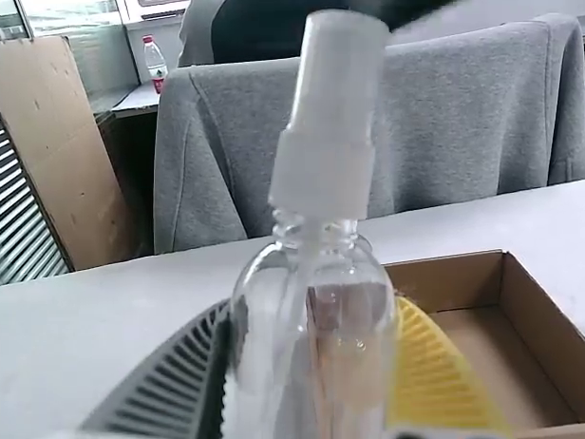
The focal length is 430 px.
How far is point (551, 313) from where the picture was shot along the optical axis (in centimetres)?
27.6

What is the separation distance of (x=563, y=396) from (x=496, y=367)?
4.1 centimetres

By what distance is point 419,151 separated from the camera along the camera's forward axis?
488 millimetres

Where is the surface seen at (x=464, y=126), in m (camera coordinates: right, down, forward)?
(0.190, -0.102, 0.475)

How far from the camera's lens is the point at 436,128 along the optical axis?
18.68 inches

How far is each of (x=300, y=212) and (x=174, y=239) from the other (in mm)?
455

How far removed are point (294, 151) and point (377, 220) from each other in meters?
0.41

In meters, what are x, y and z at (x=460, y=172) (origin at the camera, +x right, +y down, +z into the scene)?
(0.193, -0.054, 0.497)

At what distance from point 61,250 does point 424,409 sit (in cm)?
110.8

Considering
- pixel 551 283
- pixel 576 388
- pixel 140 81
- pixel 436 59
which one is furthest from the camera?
pixel 140 81

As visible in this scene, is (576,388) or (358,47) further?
(576,388)

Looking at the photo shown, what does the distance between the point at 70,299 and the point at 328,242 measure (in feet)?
1.41

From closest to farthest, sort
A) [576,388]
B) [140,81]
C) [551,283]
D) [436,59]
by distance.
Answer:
[576,388] < [551,283] < [436,59] < [140,81]

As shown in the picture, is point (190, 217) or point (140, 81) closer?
point (190, 217)

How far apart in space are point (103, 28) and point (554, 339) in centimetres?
181.3

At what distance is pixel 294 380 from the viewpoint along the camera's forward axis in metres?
0.10

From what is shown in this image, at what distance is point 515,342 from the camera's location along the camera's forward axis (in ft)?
1.01

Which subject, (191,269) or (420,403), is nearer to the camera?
(420,403)

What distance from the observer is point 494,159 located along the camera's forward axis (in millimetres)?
497

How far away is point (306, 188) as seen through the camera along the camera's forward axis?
8.8cm

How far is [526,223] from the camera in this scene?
1.449ft

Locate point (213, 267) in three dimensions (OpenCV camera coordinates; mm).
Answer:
(-85, 51, 456)

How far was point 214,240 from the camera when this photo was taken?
512 millimetres
